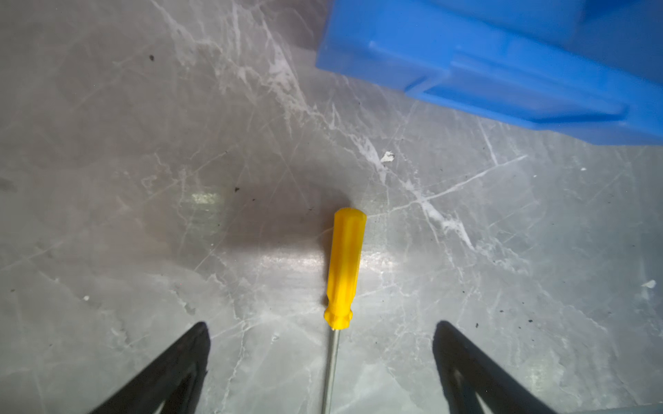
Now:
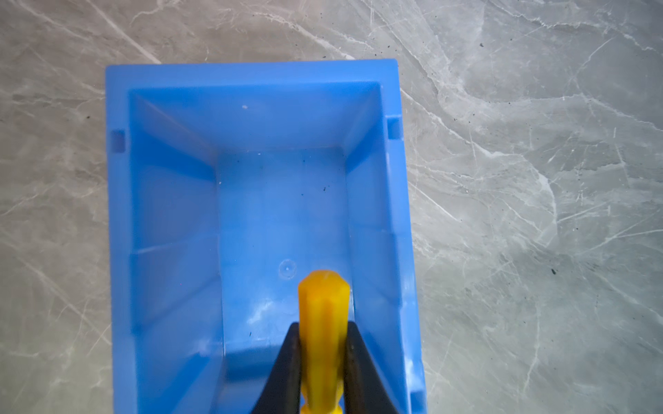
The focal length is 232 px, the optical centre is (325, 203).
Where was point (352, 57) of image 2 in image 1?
out of view
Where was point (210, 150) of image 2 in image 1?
out of view
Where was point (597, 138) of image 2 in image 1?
out of view
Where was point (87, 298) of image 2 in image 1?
out of view
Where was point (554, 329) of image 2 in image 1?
out of view
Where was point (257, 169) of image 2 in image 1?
out of view
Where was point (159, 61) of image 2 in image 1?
out of view
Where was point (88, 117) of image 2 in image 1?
out of view
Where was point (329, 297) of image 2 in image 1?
moved
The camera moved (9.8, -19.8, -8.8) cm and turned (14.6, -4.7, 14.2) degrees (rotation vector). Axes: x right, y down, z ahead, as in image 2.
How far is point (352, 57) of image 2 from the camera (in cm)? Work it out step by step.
Match in image 1: out of view, so can't triangulate
Depth ≈ 24.5 cm
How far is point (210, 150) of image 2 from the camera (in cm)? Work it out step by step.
Match in image 1: out of view, so can't triangulate
Depth ≈ 21.1 cm
